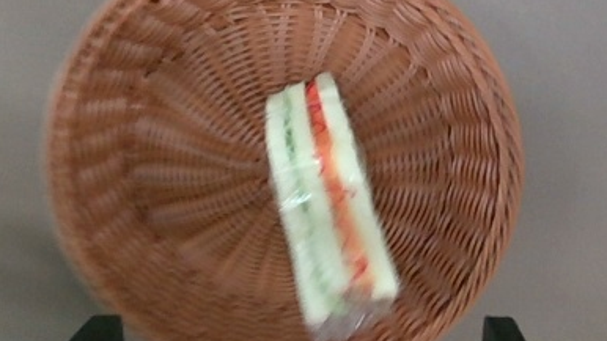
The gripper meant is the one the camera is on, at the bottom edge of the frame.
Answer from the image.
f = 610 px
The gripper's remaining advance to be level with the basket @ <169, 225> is 25.8 cm.
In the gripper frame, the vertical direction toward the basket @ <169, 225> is down.
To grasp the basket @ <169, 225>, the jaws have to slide left.
